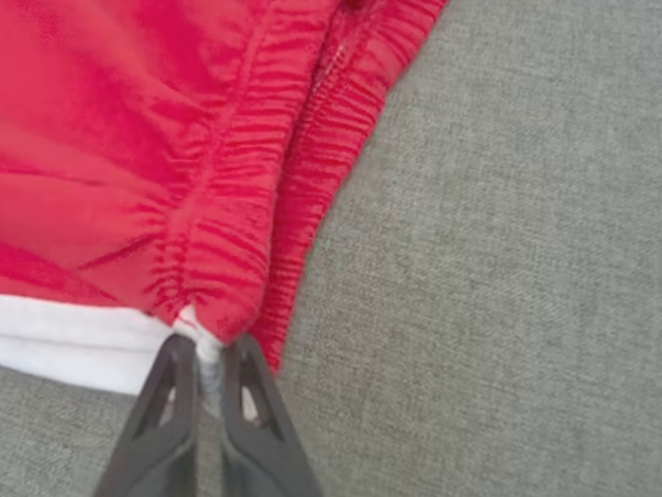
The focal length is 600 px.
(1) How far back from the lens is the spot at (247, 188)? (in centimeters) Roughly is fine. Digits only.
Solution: 13
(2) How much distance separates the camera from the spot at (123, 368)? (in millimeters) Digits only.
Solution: 118
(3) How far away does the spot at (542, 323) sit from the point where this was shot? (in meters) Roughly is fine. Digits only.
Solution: 0.13
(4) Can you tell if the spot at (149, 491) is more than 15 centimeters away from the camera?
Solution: no
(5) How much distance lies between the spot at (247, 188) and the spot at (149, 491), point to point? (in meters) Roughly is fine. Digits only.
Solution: 0.07
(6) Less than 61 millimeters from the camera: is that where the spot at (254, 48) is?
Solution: no
